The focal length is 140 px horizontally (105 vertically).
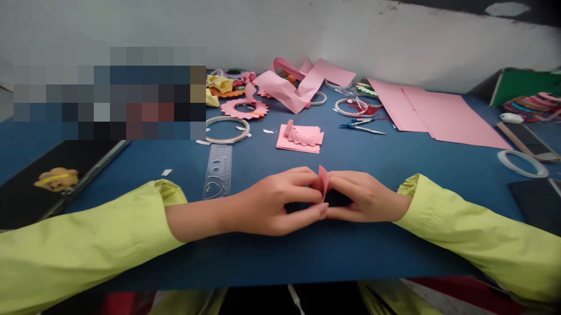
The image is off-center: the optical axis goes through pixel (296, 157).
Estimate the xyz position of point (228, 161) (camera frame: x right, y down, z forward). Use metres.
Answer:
(-0.113, 0.008, 0.229)

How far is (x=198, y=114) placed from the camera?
0.294 meters

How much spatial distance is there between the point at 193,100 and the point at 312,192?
1.161 feet

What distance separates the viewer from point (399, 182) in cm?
23.7

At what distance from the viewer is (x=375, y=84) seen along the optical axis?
1.470ft

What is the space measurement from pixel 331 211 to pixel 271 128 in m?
0.229

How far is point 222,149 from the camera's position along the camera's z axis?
243mm

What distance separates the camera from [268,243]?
16.5cm

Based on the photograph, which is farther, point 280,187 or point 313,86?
point 313,86

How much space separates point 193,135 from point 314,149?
265 millimetres

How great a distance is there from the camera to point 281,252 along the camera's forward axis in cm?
16.7

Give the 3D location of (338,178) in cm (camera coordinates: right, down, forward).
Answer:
(5.1, 3.4, 16.7)

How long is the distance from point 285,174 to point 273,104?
0.887ft

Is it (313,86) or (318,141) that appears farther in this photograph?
(313,86)

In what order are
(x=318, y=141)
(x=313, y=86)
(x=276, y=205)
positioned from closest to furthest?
(x=276, y=205)
(x=318, y=141)
(x=313, y=86)

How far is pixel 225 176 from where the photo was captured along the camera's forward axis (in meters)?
0.212

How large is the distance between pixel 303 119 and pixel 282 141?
0.100m

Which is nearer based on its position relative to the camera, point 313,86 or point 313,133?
point 313,133

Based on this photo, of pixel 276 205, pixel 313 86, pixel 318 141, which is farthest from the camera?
pixel 313 86

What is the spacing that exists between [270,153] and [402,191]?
0.780ft

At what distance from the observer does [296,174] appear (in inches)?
6.48

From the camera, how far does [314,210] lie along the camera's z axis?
0.471 feet

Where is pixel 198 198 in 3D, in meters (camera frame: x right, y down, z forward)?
(-0.135, 0.075, 0.189)
